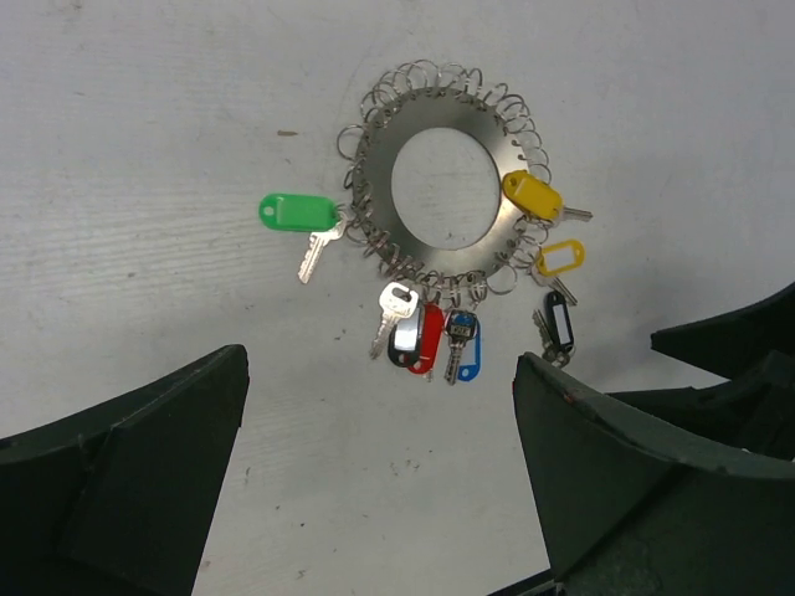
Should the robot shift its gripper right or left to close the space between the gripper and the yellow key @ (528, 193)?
right
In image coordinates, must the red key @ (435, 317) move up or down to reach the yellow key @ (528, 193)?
up
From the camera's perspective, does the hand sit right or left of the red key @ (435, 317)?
left
